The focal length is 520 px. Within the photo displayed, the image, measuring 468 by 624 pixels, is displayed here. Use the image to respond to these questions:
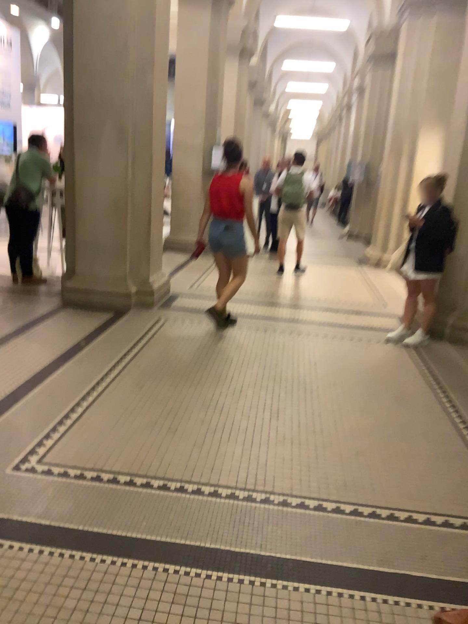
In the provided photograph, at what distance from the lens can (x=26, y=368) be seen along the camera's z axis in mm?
3668

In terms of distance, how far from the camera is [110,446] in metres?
2.73

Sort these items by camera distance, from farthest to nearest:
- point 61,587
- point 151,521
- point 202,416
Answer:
1. point 202,416
2. point 151,521
3. point 61,587

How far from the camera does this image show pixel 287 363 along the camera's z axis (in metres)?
4.15

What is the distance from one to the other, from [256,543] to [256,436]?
857 millimetres

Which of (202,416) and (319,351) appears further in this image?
(319,351)

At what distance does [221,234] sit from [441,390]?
7.18 feet

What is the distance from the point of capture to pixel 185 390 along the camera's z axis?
3516 mm

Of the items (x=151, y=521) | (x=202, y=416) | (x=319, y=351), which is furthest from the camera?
(x=319, y=351)

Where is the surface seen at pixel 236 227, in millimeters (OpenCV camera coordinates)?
(30, -693, 4605)

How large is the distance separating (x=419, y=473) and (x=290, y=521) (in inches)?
33.5

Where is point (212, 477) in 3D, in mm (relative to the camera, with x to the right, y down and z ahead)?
(-102, 838, 2531)

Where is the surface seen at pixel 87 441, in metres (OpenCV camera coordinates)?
(-0.77, 0.72, 2.76)

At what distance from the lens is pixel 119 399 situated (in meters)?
3.29

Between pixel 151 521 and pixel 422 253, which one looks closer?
pixel 151 521

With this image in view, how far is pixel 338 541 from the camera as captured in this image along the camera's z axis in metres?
2.17

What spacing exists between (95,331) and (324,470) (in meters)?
2.55

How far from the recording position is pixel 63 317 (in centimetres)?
481

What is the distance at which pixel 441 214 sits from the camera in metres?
4.43

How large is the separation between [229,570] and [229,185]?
329cm

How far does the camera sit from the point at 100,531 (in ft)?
6.91

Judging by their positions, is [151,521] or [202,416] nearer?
[151,521]

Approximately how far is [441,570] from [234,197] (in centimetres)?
328
